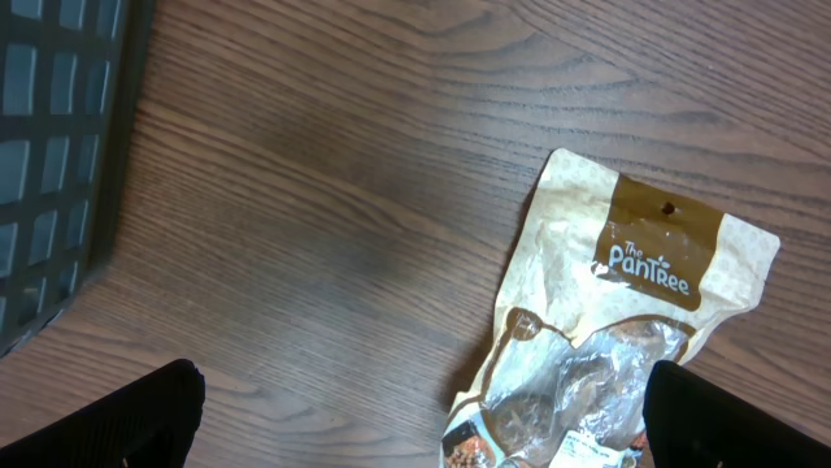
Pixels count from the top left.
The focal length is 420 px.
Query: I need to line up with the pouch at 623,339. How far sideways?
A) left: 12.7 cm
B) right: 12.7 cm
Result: B) right: 12.7 cm
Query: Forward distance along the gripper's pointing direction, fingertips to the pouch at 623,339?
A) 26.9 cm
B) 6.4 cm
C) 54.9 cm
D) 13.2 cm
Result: D) 13.2 cm
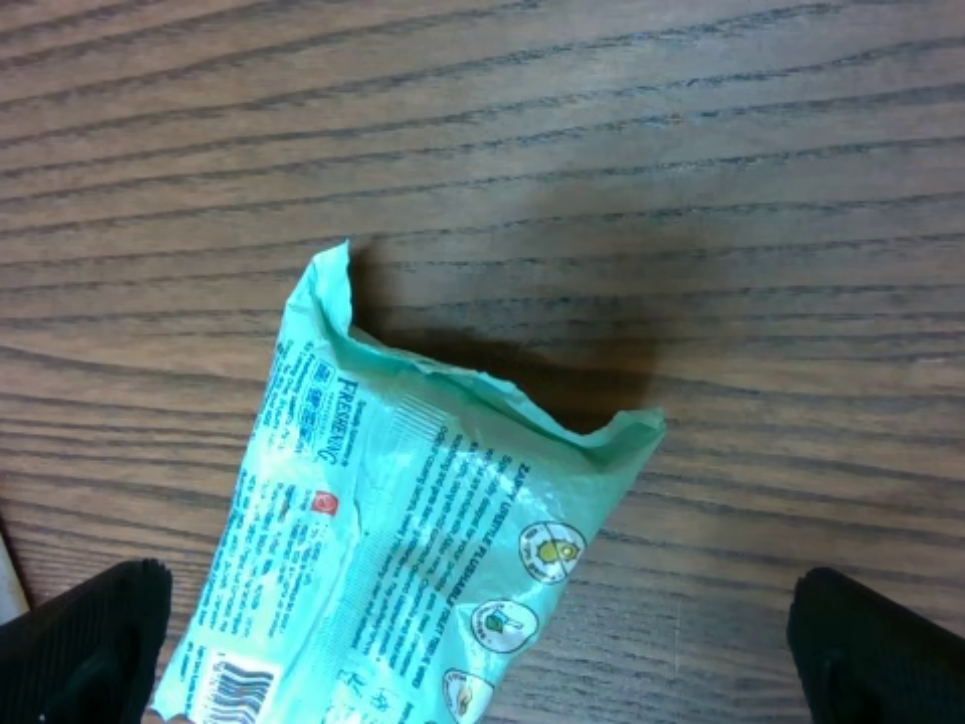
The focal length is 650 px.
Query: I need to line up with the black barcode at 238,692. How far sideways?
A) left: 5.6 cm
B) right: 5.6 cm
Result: A) left: 5.6 cm
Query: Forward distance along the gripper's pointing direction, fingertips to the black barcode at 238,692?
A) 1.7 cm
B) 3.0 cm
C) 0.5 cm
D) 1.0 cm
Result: B) 3.0 cm
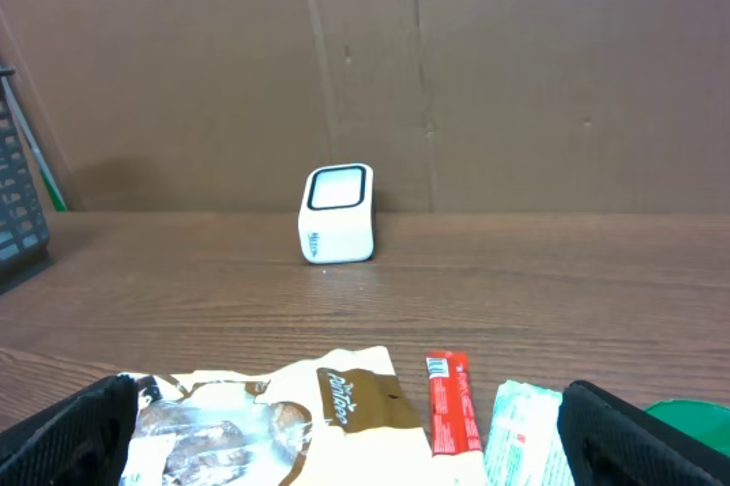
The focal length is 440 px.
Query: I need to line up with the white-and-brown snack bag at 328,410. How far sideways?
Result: Left: 1.5 cm.
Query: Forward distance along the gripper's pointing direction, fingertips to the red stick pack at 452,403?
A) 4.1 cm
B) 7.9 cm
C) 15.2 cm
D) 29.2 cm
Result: C) 15.2 cm
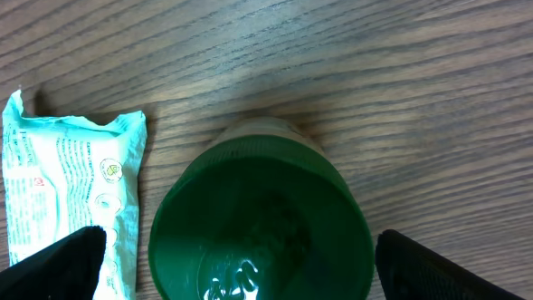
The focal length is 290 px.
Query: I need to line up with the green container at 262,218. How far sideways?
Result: Right: 0.6 cm.
